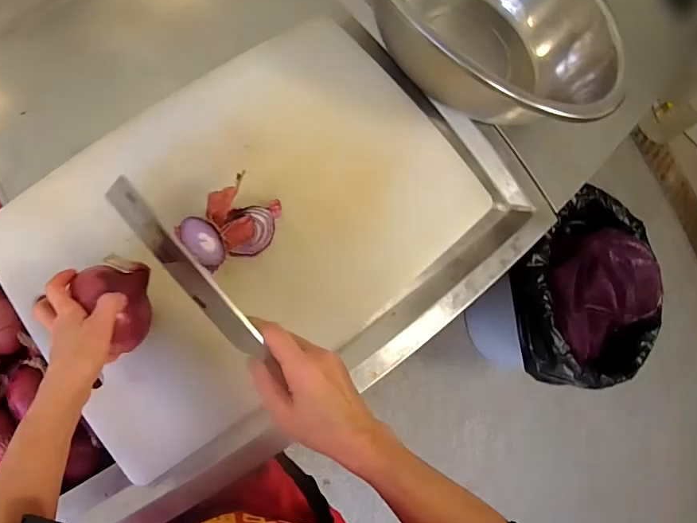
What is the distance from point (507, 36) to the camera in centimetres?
74.5

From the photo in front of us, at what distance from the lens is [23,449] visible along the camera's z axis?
276mm

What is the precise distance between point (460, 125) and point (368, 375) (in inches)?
14.55

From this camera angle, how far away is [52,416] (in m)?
0.300

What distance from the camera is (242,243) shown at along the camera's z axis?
1.713ft

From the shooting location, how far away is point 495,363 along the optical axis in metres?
1.533

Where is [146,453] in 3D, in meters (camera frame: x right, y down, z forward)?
(-0.202, 0.202, 0.451)

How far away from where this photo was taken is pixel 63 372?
32.4 cm

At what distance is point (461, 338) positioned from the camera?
154.1 cm

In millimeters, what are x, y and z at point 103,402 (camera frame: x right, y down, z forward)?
(-251, 150, 451)

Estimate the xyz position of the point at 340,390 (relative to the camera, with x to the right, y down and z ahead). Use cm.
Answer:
(-0.4, 9.7, 36.3)

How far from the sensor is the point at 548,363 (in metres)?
1.051

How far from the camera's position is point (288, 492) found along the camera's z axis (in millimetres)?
576

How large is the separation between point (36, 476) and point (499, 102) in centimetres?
60.9
